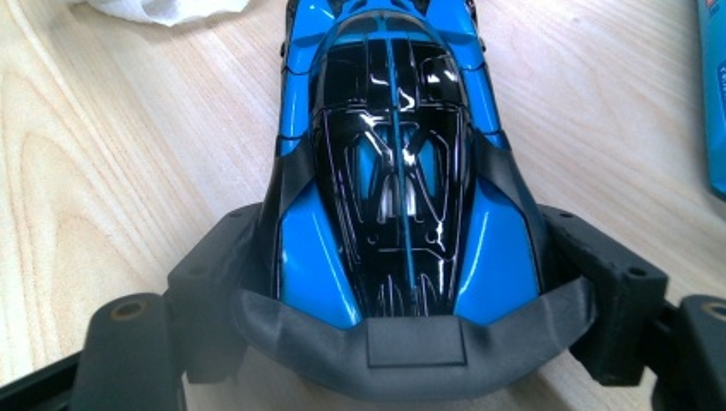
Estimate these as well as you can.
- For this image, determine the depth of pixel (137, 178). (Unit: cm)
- 12.3 cm.
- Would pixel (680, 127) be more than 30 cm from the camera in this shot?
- Nope.
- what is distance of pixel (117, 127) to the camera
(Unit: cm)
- 13.4 cm.
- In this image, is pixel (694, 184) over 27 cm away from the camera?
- Nope.
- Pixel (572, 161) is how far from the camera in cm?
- 12.4 cm.
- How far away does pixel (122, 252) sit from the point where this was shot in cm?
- 10.9 cm.
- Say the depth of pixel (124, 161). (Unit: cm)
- 12.6 cm.
